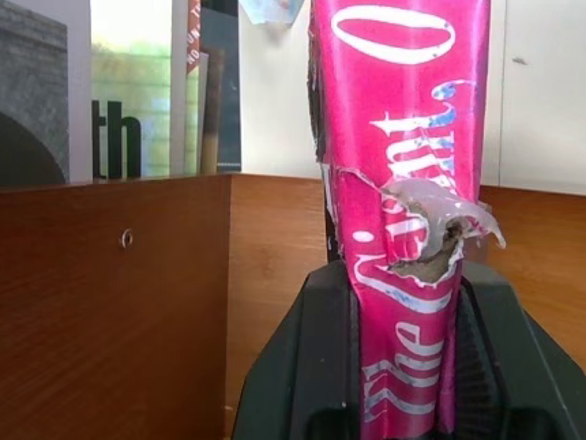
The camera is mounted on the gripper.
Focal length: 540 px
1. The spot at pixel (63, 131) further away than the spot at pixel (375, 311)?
Yes
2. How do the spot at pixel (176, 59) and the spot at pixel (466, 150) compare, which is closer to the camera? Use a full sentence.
Between the spot at pixel (176, 59) and the spot at pixel (466, 150), the one more in the foreground is the spot at pixel (466, 150).
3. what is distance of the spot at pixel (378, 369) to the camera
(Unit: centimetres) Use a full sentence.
The camera is separated from the spot at pixel (378, 369) by 8.1cm.
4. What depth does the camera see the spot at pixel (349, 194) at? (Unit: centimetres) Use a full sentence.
The camera sees the spot at pixel (349, 194) at a depth of 7.8cm.
